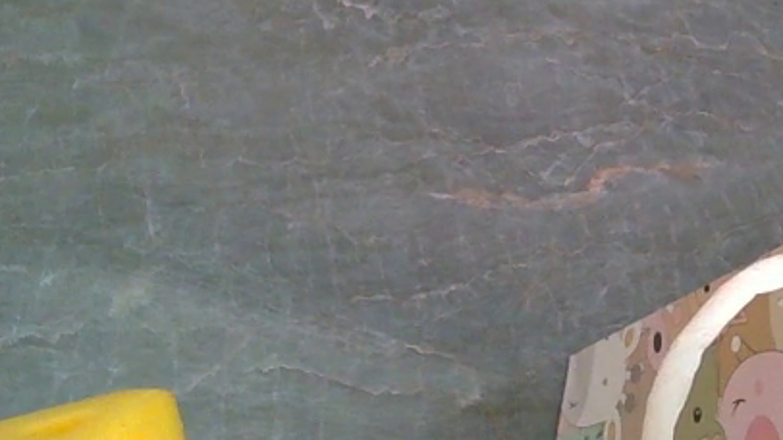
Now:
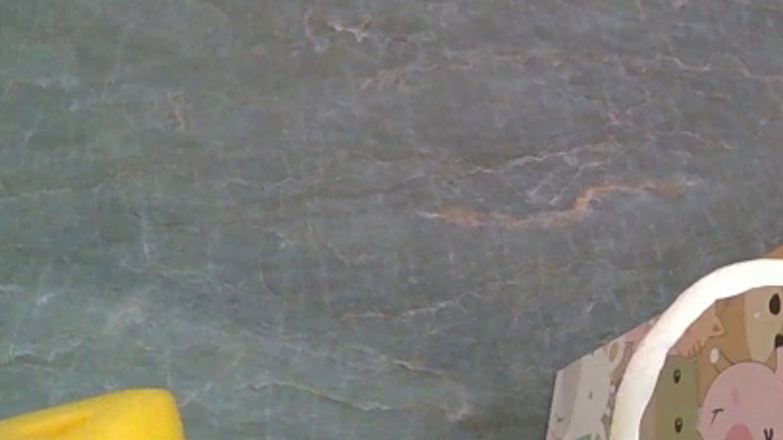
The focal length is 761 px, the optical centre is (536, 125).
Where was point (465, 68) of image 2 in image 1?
[477, 46]
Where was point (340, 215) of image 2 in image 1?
[349, 195]
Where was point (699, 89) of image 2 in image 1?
[715, 69]
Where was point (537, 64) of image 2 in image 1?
[550, 42]
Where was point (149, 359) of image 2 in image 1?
[155, 342]
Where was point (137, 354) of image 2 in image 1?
[143, 336]
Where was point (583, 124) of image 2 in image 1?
[597, 104]
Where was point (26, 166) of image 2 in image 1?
[28, 145]
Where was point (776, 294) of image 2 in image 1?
out of view
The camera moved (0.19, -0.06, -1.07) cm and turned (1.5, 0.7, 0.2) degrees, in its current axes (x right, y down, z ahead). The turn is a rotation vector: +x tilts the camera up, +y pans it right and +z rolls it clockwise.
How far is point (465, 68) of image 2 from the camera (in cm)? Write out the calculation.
Same point in image 1: (477, 46)
Lens distortion: small
Without the rotation = (477, 46) rotated by (-1.5, -0.7, -0.2) degrees = (468, 66)
Parallax in x = 468 - 465 = 3 px, too small to triangulate
Estimated depth ≈ 46.1 cm
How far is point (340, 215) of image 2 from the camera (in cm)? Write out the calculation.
Same point in image 1: (349, 195)
Lens distortion: small
Without the rotation = (349, 195) rotated by (-1.5, -0.7, -0.2) degrees = (339, 216)
Parallax in x = 339 - 340 = -1 px, too small to triangulate
Estimated depth ≈ 38.7 cm
